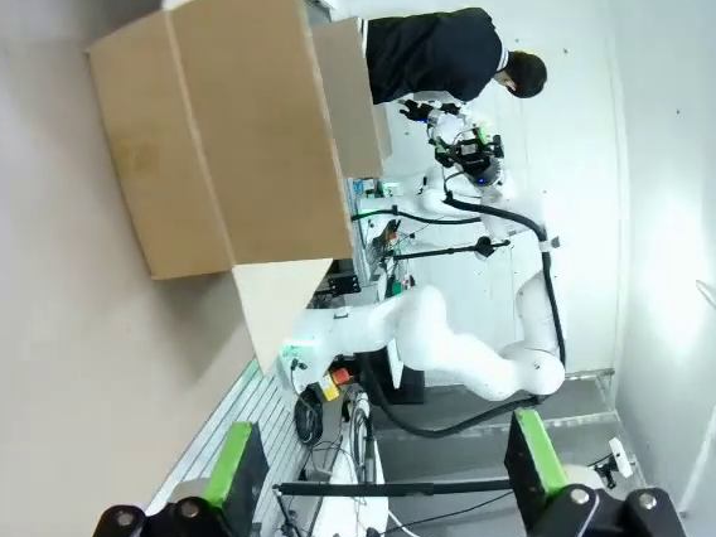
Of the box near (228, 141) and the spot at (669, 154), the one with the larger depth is the spot at (669, 154).
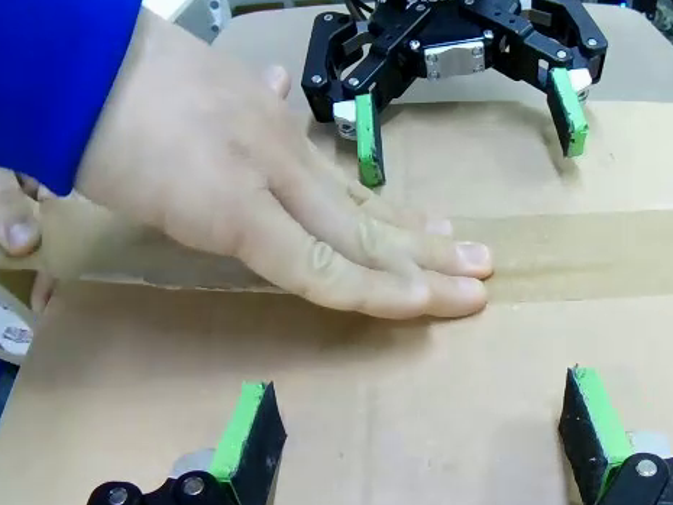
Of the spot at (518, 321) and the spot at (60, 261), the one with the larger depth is the spot at (60, 261).
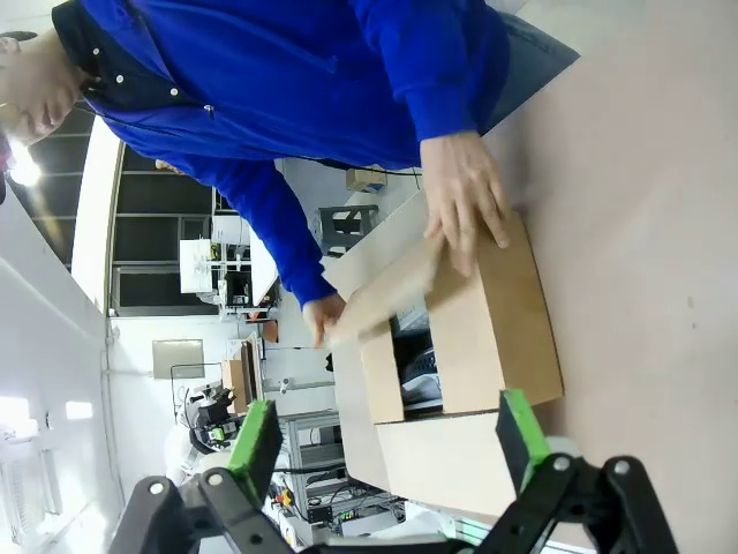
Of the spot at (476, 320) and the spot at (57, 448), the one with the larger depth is the spot at (57, 448).
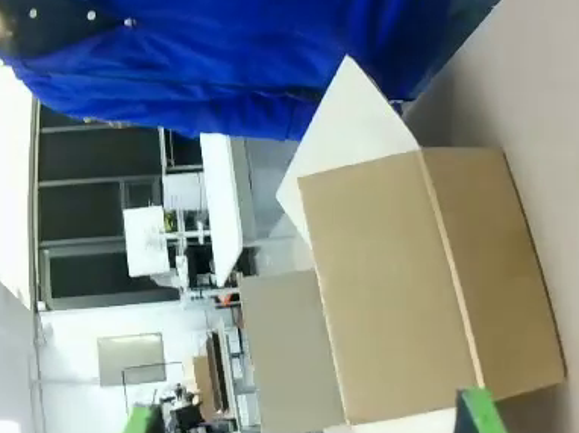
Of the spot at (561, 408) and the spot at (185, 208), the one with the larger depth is the spot at (185, 208).
